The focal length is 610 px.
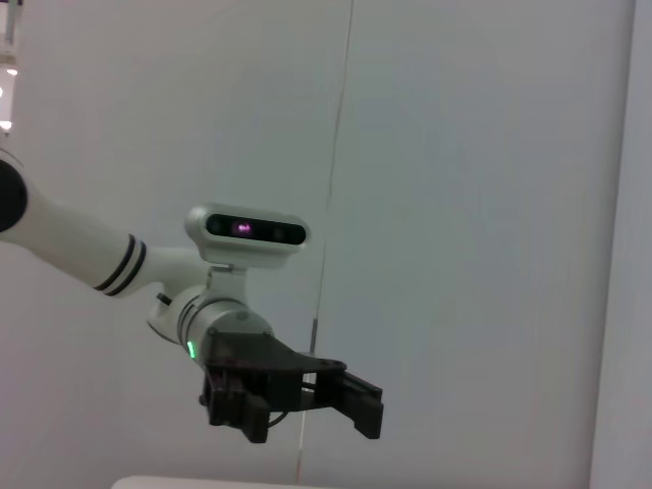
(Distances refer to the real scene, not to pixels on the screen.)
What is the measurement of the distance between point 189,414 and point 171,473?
7.4 centimetres

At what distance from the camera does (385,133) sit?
77.2cm

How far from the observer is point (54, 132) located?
2.374ft

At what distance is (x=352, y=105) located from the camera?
2.505 feet

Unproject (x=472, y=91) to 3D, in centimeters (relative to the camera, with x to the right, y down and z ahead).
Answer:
(17.6, -19.6, 78.4)

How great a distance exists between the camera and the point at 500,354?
0.810 meters

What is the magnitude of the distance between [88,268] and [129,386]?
0.344 metres

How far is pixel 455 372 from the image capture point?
0.803 meters

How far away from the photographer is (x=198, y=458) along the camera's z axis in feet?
2.525

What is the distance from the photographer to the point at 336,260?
0.774m

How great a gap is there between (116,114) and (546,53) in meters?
0.540

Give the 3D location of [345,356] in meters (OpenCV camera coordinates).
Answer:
(0.016, 0.140, 0.783)

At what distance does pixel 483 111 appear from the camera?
789mm

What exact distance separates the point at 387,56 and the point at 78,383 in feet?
1.793

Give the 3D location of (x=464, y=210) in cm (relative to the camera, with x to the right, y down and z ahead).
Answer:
(16.8, -4.6, 79.3)

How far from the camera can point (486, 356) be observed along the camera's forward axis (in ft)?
2.650

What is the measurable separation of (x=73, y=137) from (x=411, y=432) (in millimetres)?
551

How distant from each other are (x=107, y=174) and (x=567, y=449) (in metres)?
0.684
